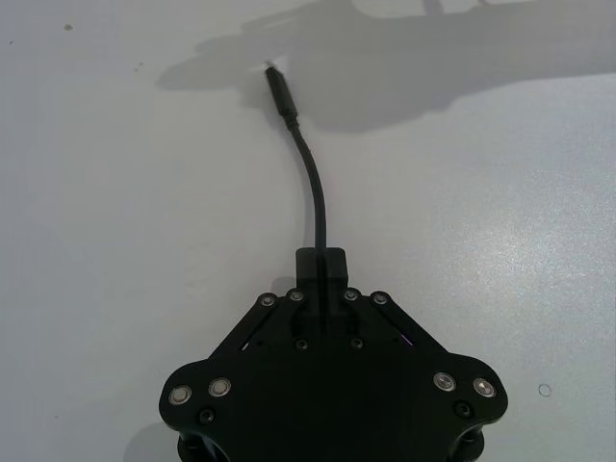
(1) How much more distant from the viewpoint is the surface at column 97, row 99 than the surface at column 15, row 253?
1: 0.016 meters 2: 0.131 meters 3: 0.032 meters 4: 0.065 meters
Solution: 3
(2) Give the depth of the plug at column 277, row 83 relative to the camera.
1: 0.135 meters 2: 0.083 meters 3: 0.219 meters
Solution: 3
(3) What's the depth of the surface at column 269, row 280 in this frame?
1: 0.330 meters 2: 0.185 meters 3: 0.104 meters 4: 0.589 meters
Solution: 2
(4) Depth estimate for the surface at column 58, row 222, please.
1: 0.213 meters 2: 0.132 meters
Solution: 1
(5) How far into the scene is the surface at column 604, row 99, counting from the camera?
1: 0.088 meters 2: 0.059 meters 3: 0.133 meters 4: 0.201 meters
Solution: 4
